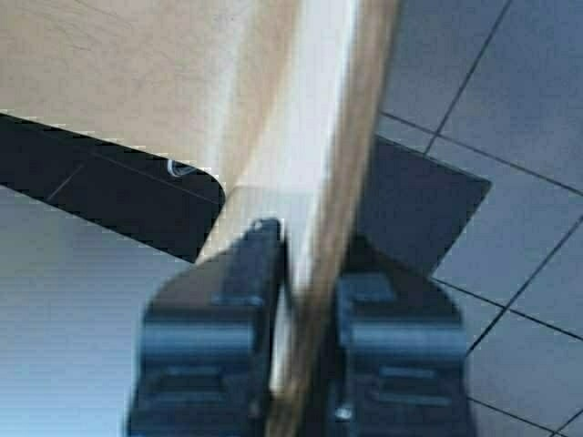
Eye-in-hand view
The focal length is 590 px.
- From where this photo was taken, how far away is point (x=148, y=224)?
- 1229 mm.
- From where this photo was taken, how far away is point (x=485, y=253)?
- 1116 mm.
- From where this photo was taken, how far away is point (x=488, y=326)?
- 1209 mm.
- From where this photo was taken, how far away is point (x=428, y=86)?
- 959 mm.
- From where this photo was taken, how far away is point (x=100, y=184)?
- 1196 mm.
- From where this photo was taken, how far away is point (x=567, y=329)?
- 1174 mm.
